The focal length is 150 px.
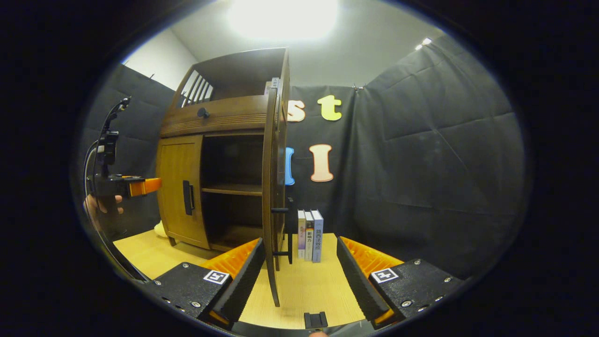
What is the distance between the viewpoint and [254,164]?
68.0 centimetres

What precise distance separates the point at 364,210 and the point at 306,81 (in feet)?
4.36

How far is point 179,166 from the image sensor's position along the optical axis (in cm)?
43.3

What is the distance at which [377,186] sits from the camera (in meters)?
0.86

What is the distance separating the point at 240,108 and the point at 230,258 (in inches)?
20.06

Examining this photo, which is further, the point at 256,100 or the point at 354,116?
the point at 354,116

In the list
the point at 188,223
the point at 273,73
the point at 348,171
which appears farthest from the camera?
the point at 348,171

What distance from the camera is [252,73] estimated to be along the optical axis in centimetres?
67.6

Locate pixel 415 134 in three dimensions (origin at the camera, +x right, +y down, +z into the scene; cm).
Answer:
(61.7, -22.9, 61.1)

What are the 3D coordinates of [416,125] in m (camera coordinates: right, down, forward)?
(0.630, -0.289, 0.597)

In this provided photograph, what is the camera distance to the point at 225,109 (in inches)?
17.74

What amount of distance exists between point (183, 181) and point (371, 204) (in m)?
1.02

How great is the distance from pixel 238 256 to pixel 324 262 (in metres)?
0.61

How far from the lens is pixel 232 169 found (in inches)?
25.99

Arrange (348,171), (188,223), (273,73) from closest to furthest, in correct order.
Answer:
(188,223)
(273,73)
(348,171)

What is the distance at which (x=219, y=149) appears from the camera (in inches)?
25.07

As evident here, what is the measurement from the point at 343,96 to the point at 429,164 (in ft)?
3.13

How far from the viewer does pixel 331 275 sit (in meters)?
0.45

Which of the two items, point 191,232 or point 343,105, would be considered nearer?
point 191,232

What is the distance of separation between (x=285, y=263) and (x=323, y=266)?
171mm

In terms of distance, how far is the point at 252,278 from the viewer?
0.10 m

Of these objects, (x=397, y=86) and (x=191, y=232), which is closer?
(x=191, y=232)

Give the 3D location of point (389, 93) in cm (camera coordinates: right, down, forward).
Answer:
(63.3, -63.1, 79.2)
